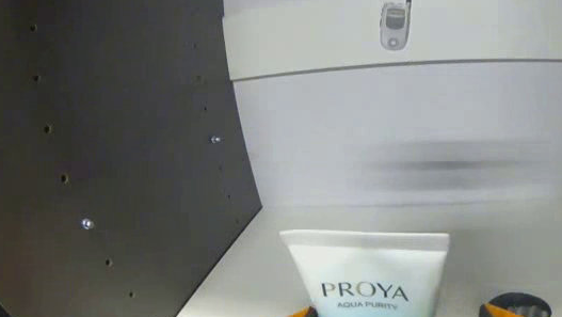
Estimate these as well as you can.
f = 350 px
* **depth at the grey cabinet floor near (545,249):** 20.0 centimetres
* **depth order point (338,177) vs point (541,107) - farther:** point (338,177)
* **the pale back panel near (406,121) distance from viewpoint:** 28.8 centimetres
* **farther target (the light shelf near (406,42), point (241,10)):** point (241,10)
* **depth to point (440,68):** 26.1 centimetres
